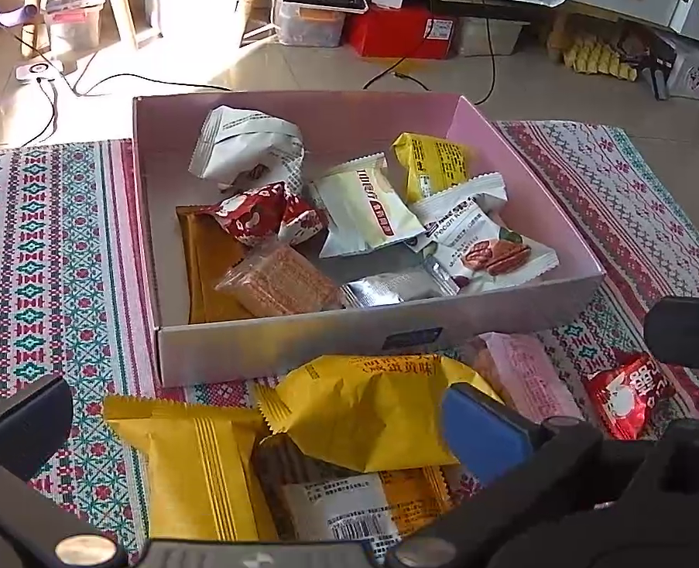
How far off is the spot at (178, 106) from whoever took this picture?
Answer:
35.8cm from the camera.
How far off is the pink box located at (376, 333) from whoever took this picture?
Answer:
27.4cm from the camera.
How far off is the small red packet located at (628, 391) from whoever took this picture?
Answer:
28.7cm from the camera.
